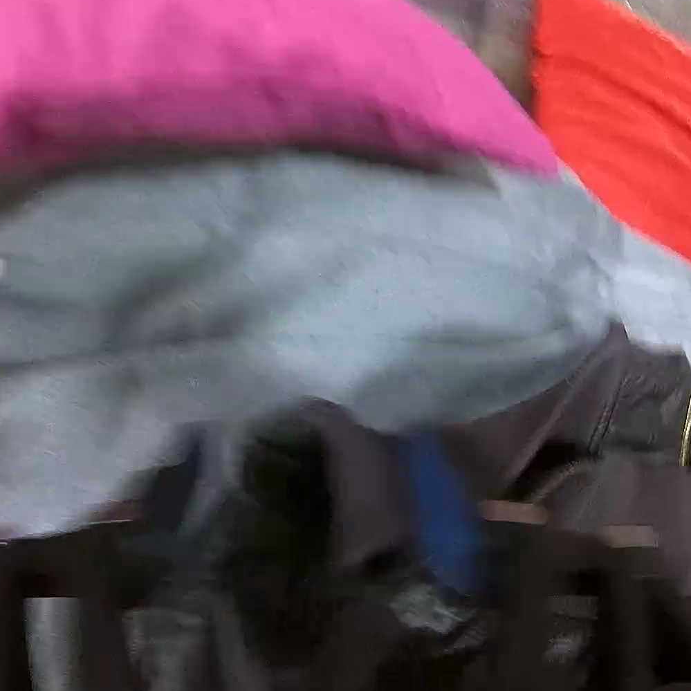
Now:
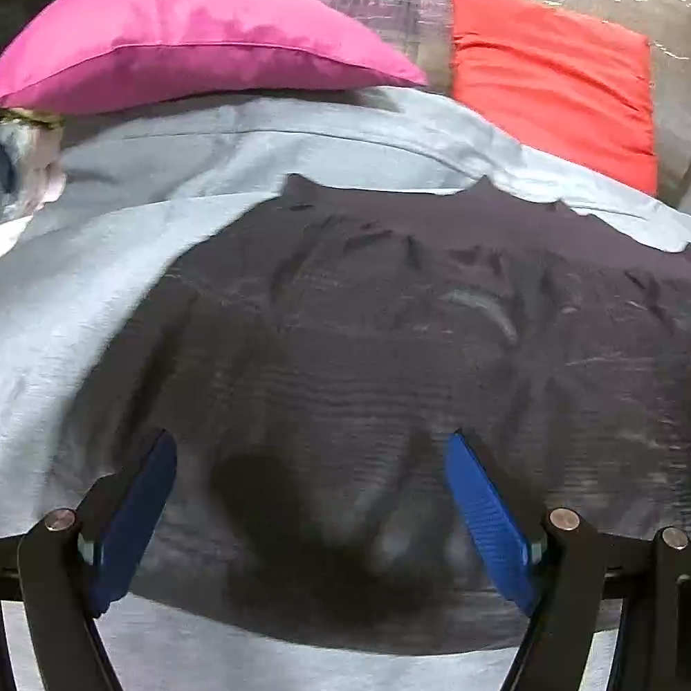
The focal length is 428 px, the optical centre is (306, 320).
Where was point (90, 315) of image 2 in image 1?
hidden
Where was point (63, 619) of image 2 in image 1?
on the gripper
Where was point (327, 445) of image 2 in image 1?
out of view
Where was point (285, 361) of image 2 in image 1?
out of view
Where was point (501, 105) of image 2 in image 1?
[594, 154]
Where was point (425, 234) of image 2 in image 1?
hidden
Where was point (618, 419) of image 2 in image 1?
out of view
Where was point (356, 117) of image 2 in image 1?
[435, 203]
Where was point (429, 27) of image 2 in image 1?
[502, 22]
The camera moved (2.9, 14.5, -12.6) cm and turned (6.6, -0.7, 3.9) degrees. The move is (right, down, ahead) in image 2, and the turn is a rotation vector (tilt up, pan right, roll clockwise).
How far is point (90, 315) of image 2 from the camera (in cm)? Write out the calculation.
In image 1: hidden, so can't triangulate
Depth by eye ~ 24.5 cm
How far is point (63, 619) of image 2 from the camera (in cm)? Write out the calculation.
In image 1: it moves with the camera, so can't triangulate
Depth by eye ~ 4.5 cm
